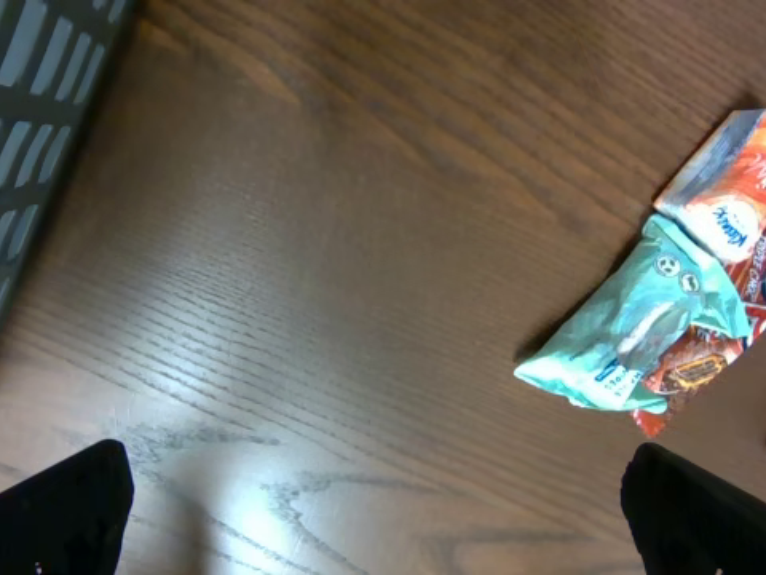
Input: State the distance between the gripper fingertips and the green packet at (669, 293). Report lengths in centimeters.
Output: 24.9 cm
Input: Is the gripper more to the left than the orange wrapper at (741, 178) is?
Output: yes
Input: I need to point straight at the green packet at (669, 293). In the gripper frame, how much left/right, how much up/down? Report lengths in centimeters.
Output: right 16.2 cm / down 5.4 cm
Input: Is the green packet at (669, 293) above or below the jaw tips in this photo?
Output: above
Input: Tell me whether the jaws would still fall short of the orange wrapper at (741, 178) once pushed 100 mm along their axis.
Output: yes
